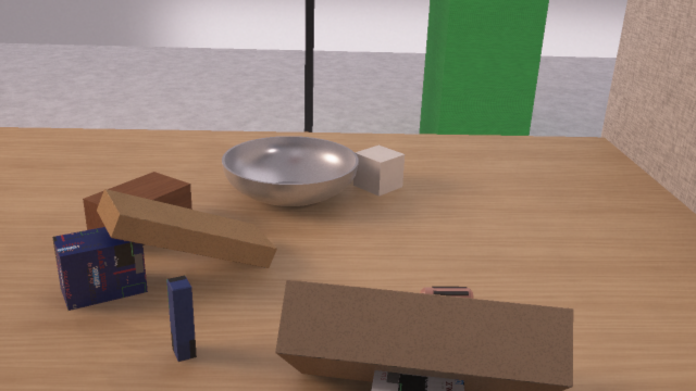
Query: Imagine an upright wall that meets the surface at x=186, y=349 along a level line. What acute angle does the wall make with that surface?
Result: Approx. 0°
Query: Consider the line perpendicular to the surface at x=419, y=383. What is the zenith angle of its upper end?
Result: Approx. 0°
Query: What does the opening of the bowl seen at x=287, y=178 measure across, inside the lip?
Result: Approx. 0.154m
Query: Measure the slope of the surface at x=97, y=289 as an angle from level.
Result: Approx. 90°
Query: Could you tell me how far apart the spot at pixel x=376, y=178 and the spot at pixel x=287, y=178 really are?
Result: Approx. 0.115m
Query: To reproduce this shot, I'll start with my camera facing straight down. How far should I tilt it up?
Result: Approx. 66°
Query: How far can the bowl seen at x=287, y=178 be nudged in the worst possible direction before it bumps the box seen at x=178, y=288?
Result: Approx. 0.226m
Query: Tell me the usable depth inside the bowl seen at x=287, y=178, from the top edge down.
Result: Approx. 0.045m
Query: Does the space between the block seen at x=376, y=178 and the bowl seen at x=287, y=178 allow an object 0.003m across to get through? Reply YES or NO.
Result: YES
